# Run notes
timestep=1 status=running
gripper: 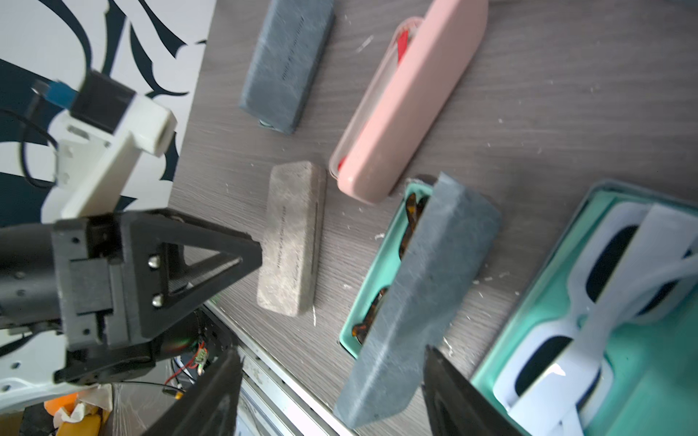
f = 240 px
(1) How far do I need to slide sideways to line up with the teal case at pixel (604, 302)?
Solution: 15 cm to the right to line up with the teal case at pixel (604, 302).
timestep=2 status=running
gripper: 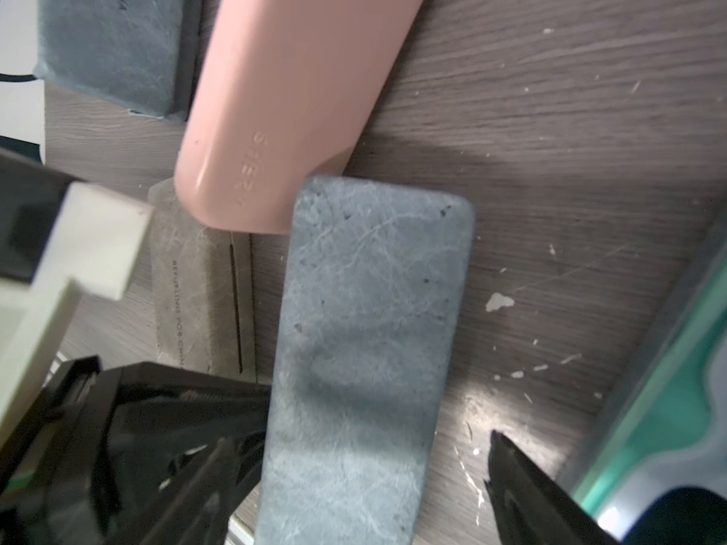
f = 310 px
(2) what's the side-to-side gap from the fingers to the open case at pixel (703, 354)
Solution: Around 10 cm to the right.
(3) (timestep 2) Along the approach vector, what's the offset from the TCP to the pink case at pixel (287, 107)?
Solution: Roughly 7 cm ahead of the tips.
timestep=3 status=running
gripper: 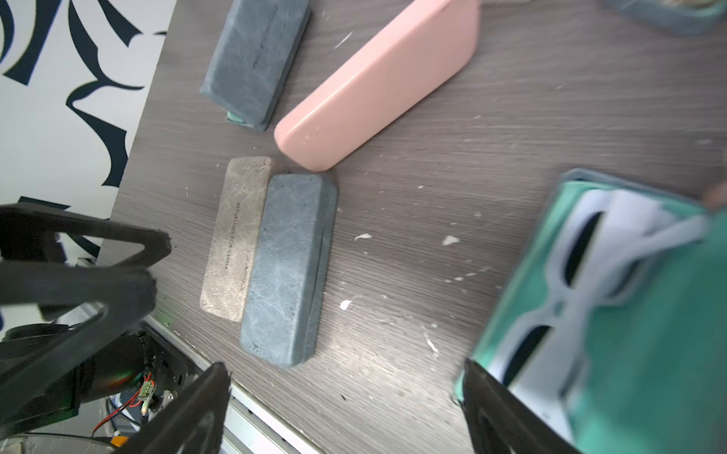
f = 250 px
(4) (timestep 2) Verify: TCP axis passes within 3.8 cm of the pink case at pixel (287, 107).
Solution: no
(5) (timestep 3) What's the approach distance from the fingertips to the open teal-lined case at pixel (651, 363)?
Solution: About 2 cm, forward only.
